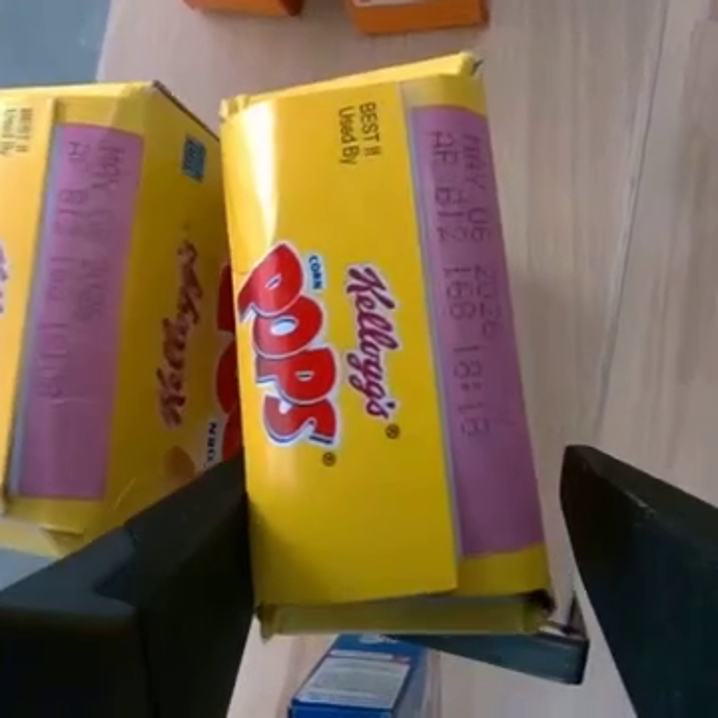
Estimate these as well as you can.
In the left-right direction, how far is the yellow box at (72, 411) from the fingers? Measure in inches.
2.2 in left
